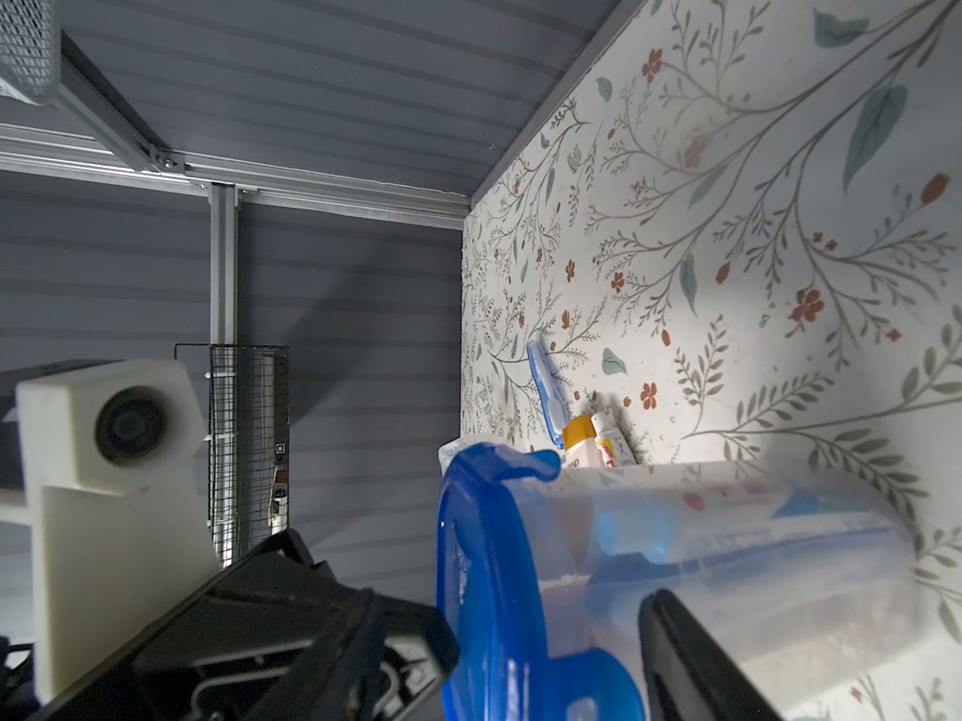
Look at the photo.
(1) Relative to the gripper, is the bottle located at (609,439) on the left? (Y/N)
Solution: N
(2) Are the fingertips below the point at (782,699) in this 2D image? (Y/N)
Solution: N
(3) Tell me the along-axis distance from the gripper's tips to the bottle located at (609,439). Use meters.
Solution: 0.176 m
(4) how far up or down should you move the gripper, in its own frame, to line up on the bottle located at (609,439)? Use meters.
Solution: down: 0.079 m
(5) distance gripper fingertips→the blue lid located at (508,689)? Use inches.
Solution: 0.5 in
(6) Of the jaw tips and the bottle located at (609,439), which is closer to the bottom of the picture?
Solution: the jaw tips
